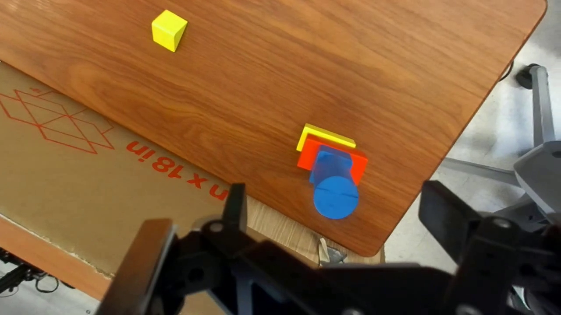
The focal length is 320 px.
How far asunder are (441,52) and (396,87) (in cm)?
5.6

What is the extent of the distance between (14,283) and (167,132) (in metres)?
1.415

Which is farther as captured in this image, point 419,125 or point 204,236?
point 419,125

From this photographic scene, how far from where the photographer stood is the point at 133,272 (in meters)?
0.090

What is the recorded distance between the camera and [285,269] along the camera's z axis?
8.6cm

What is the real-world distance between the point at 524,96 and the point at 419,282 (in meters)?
1.242

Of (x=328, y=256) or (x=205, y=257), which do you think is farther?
(x=328, y=256)

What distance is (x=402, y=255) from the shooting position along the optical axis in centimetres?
126.0

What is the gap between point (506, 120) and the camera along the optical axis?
1.070 meters

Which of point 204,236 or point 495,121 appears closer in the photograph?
point 204,236

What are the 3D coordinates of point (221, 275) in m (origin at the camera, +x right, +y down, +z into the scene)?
(-0.021, 0.043, 0.116)

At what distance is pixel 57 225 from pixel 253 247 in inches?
10.83

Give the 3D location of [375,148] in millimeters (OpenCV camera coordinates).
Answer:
(112, -11, 378)

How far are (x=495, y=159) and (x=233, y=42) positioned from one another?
3.565 feet

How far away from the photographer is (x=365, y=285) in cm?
8.9

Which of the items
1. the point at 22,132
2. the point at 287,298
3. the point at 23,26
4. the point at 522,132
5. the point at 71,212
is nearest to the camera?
the point at 287,298

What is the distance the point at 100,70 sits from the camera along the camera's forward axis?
15.78 inches

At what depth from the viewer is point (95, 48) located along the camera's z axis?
39.5 cm

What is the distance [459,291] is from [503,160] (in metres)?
1.252

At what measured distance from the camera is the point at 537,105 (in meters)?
0.935

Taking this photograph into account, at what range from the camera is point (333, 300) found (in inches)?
2.86

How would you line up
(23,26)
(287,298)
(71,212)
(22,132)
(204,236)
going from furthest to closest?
(23,26) → (22,132) → (71,212) → (204,236) → (287,298)

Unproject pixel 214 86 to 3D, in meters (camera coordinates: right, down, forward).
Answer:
(-0.078, -0.086, 0.386)
